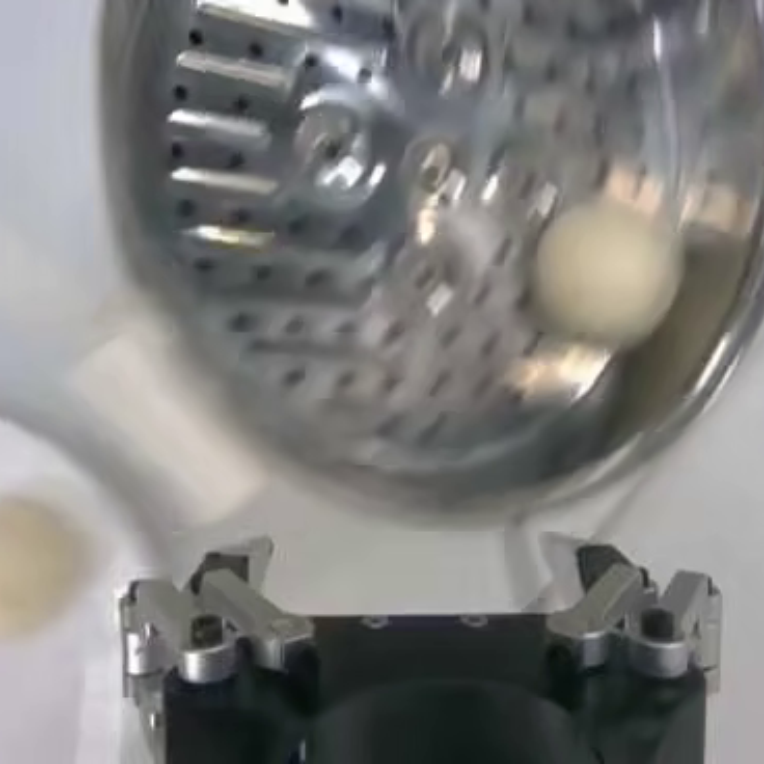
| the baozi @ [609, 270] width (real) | 0.07 m. |
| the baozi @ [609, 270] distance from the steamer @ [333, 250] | 0.13 m. |
